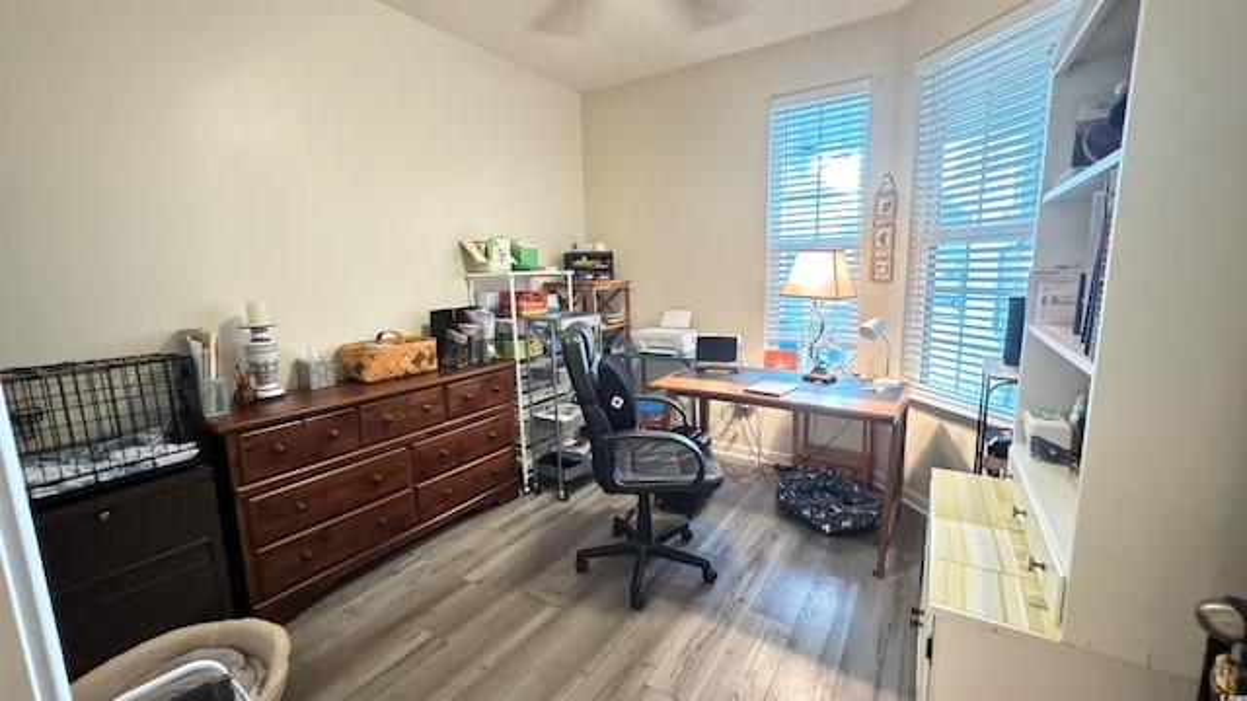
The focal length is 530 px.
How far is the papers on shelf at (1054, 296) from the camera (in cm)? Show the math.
Edges: (1060, 265), (1060, 327)
Real size ≈ 18.9 cm
Size in pixels = 327 - 265 = 62 px
Depth = focal length × real size / size in pixels = 530 × 18.9 / 62 = 161.6 cm
